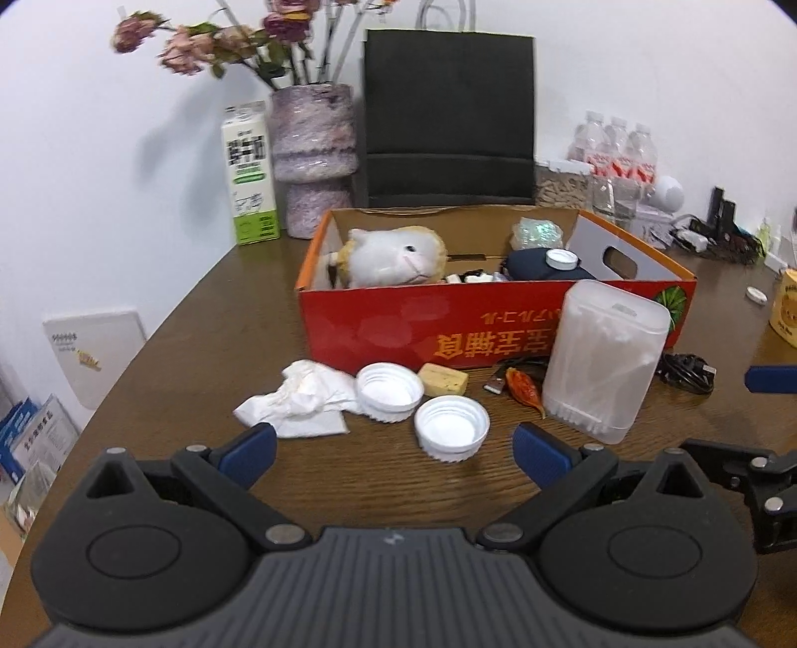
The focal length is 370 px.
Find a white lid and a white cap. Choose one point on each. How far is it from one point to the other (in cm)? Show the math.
White lid: pixel (560, 259), depth ≈ 32.5 cm
White cap: pixel (388, 390), depth ≈ 22.8 cm
Difference across the image ≈ 19.2 cm
Depth difference = 32.5 - 22.8 = 9.7 cm
Distance = sqrt(difference across the image^2 + depth difference^2) = sqrt(19.2^2 + 9.7^2) = 21.5 cm
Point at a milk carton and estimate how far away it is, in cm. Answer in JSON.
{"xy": [244, 133], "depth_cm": 47.8}
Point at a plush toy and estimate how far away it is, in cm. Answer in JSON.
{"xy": [405, 255], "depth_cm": 25.7}
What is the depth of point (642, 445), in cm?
19.2
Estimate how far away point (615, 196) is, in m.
0.540
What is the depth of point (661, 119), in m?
0.531
